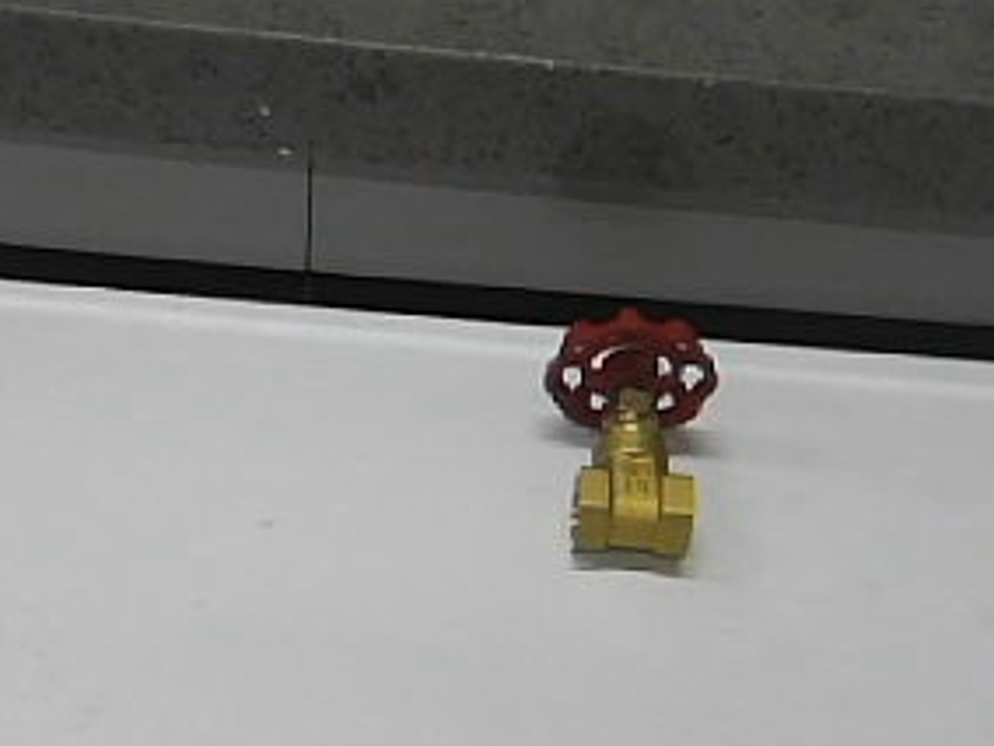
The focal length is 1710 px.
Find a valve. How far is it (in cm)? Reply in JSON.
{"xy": [628, 376], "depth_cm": 52.6}
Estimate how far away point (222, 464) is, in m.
0.523
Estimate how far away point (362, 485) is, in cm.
52.2
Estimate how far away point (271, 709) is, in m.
0.451
